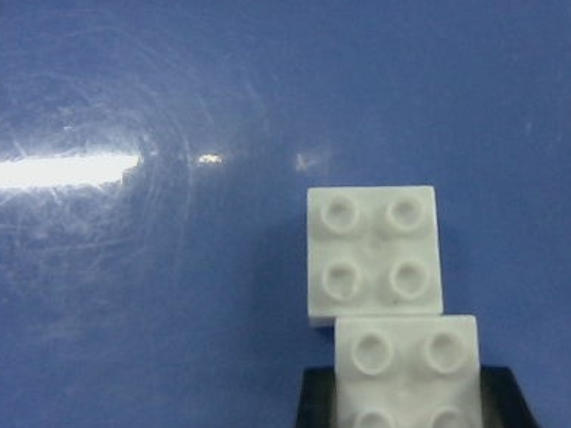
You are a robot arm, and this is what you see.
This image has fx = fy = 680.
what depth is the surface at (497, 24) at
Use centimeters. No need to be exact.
The camera is separated from the surface at (497, 24) by 20 centimeters.
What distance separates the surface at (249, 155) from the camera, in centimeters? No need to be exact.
The surface at (249, 155) lies at roughly 19 centimeters from the camera.
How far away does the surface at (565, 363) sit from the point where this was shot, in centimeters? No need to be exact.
The camera sees the surface at (565, 363) at a depth of 17 centimeters.
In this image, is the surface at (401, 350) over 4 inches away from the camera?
yes
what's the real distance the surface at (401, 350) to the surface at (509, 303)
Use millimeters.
The distance separating the surface at (401, 350) and the surface at (509, 303) is roughly 43 millimeters.
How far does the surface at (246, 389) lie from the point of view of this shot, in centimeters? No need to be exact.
The distance from the camera to the surface at (246, 389) is 18 centimeters.
